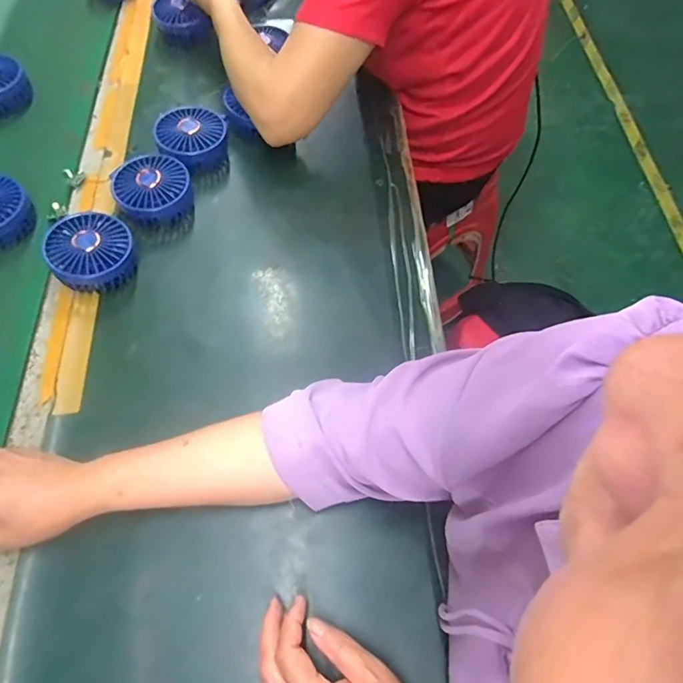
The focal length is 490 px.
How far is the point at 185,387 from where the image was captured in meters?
0.524

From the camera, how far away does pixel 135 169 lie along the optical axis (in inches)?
22.45

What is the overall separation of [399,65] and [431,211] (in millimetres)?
307

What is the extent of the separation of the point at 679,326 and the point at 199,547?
39.2 cm

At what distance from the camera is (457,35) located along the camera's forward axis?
0.622 metres

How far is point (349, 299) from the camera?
565 mm

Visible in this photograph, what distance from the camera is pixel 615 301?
1.431 meters

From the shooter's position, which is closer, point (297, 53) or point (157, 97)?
point (297, 53)

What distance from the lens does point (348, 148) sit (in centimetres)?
66.7

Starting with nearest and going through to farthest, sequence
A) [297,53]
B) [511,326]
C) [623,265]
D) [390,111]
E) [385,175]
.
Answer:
1. [297,53]
2. [385,175]
3. [390,111]
4. [511,326]
5. [623,265]

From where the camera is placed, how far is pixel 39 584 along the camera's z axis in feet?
1.301

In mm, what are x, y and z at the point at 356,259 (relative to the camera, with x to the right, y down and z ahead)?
(18, -98, 590)

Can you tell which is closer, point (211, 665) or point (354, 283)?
point (211, 665)

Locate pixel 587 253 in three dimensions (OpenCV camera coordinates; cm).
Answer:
(72.3, -25.9, 144.1)

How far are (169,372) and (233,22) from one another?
1.450ft

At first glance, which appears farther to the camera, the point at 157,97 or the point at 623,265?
the point at 623,265

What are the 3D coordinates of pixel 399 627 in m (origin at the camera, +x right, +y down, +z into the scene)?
(0.050, 0.244, 0.419)

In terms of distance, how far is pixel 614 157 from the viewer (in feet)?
5.055

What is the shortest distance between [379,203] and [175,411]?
347 mm

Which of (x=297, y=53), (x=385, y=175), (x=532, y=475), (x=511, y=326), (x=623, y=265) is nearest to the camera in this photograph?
(x=532, y=475)

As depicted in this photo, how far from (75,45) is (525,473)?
2.917 ft

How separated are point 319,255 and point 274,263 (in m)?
0.055

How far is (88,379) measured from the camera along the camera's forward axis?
49.7cm
